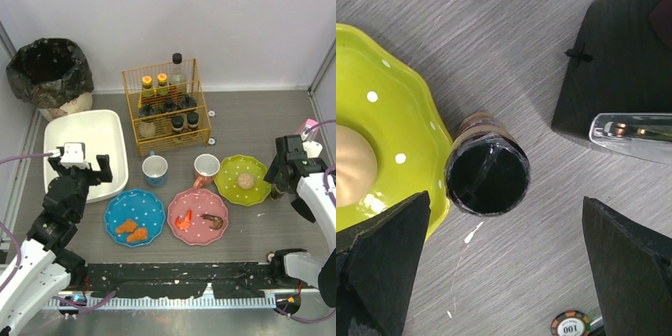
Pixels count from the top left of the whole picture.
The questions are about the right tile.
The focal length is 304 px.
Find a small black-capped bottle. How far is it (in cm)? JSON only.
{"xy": [486, 175], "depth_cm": 13.9}
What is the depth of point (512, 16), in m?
0.220
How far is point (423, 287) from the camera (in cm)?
27.7
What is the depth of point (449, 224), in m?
0.261
